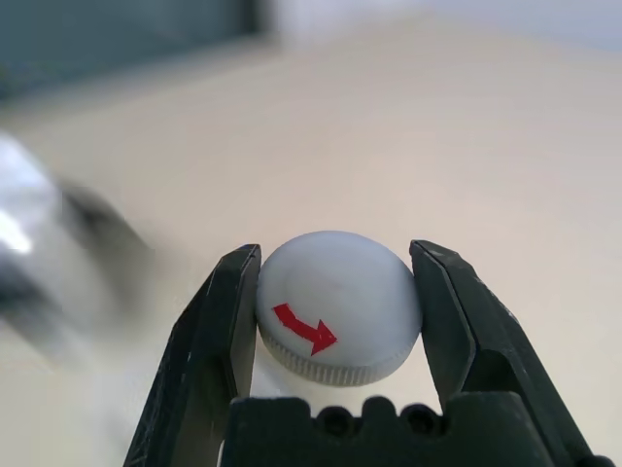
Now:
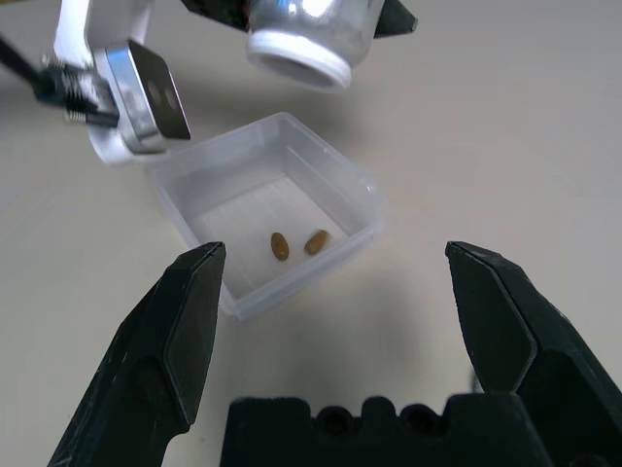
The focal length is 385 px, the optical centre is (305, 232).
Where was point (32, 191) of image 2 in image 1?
out of view
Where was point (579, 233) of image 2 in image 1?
hidden
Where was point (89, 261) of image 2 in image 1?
out of view
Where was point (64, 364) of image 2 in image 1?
out of view
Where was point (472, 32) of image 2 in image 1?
[394, 168]
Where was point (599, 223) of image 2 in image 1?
hidden
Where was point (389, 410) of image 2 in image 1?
on the gripper
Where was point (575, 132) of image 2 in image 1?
hidden
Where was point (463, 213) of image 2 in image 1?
hidden
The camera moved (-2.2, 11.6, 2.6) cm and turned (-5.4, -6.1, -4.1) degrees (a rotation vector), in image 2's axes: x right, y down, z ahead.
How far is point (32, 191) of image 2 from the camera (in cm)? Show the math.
Same point in image 1: out of view, so can't triangulate
Depth ≈ 29.9 cm
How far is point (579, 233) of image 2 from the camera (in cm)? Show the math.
Same point in image 1: hidden, so can't triangulate
Depth ≈ 23.1 cm
